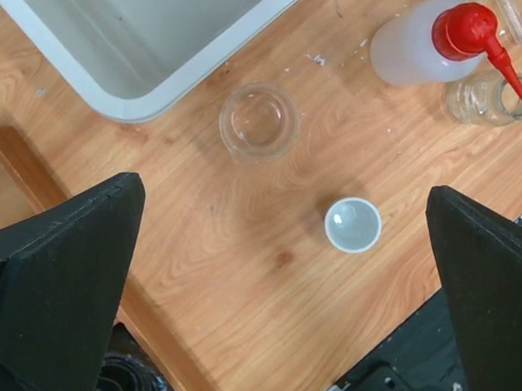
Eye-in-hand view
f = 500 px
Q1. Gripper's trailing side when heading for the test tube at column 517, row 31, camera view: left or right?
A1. left

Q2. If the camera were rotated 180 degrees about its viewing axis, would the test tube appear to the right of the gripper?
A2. no

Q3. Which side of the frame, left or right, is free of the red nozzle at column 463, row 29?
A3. left

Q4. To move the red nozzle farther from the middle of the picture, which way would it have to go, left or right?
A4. right

